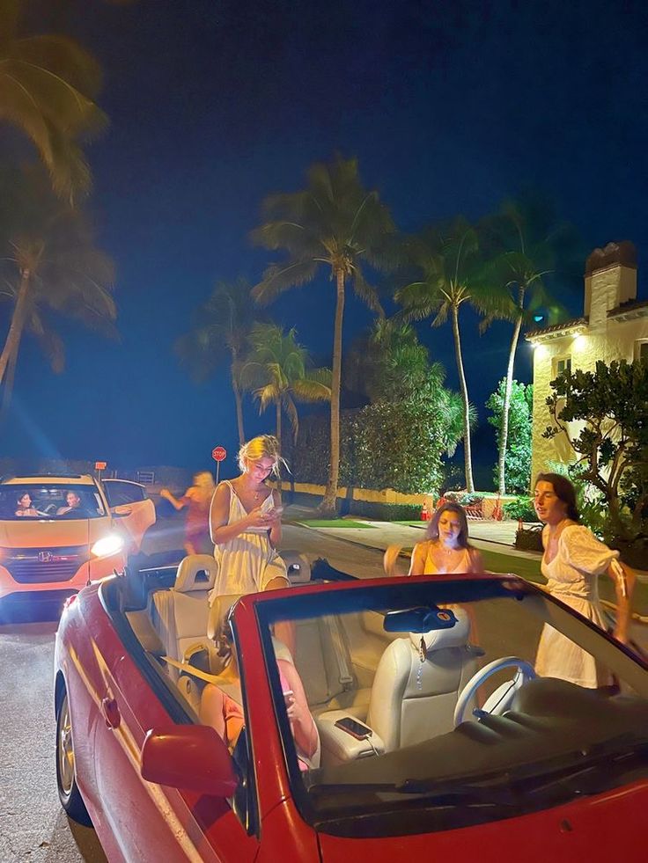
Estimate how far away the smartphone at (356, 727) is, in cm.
265.4
